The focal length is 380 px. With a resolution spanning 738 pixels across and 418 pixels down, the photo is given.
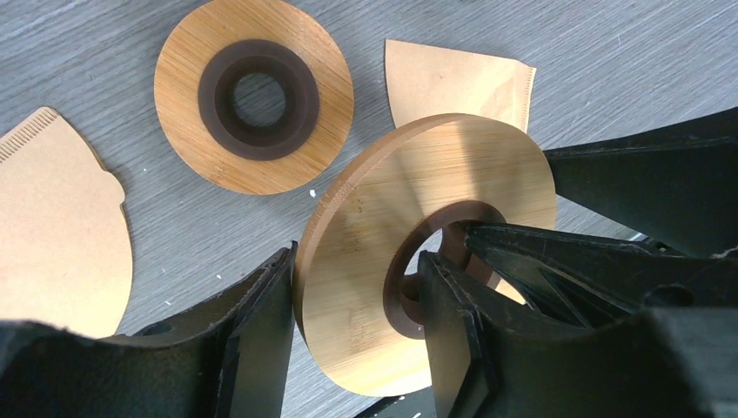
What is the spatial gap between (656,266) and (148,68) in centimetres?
23.0

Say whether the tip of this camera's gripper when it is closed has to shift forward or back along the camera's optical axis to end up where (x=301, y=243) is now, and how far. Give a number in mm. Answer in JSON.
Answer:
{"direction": "back", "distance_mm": 26}

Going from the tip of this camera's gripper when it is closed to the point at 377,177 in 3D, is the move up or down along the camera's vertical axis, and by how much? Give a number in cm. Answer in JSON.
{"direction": "up", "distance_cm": 2.8}

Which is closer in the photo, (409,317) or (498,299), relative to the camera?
(498,299)

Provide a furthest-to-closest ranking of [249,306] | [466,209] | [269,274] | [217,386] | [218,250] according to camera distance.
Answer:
1. [218,250]
2. [466,209]
3. [269,274]
4. [249,306]
5. [217,386]

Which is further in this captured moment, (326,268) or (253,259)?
(253,259)

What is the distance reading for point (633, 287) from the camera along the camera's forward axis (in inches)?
3.57

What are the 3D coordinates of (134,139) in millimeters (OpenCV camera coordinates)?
(-127, -38, 203)

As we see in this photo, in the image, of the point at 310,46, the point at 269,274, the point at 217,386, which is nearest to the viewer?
the point at 217,386

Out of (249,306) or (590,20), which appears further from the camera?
(590,20)

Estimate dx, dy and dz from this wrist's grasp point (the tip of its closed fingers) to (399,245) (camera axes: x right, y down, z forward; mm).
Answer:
(13, -6, -21)

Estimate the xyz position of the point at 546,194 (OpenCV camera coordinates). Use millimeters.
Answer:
(74, -6, 157)

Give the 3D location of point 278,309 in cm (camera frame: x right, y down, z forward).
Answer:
(-2.5, 2.7, 10.2)

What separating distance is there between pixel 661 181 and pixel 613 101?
0.216 metres

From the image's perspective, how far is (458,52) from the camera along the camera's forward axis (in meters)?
0.242

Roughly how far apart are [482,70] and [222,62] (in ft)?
0.537

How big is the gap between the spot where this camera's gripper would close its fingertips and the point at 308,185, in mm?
105

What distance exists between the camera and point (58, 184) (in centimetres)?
19.7

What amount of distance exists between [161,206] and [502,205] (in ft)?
0.614

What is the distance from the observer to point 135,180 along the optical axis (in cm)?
20.9

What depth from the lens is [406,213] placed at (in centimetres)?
12.5

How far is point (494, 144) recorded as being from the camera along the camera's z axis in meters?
0.133

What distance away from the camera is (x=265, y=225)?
24.1 centimetres

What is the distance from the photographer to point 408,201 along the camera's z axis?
12.4cm

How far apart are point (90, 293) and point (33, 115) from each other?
0.334 feet

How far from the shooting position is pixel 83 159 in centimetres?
19.6

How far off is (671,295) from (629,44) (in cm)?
28.5
